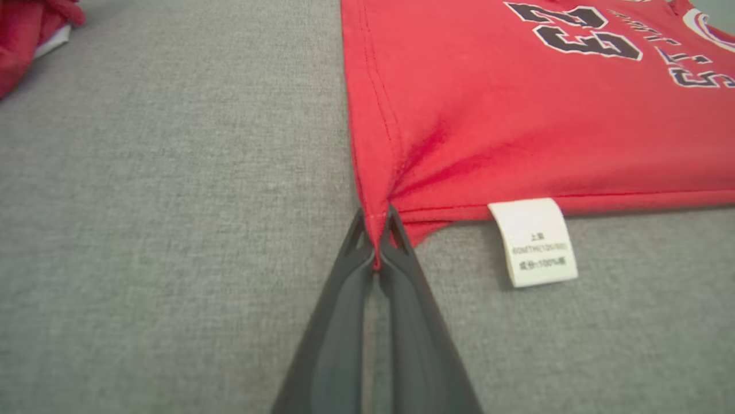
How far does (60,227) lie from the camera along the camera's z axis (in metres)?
0.094

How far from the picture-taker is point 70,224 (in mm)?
95

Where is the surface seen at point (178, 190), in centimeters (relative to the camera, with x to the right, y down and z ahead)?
(-7.2, -0.3, 10.5)

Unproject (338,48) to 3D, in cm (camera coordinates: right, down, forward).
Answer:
(-1.7, -8.9, 16.7)

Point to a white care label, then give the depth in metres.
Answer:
(534, 241), 0.098 metres

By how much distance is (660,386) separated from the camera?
0.085m

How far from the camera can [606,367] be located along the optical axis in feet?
0.286

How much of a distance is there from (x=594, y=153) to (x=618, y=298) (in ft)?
0.219

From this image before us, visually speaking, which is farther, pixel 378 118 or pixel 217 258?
pixel 378 118

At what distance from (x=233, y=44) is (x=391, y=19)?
0.334 ft

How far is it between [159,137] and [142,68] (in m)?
0.057

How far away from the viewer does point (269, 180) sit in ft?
0.365

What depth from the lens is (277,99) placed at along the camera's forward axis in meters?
0.136

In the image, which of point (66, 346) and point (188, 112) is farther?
point (188, 112)

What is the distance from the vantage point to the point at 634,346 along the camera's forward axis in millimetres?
91

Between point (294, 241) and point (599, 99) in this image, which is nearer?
point (294, 241)

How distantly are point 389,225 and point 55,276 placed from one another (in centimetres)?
11.1

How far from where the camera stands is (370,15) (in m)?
0.188
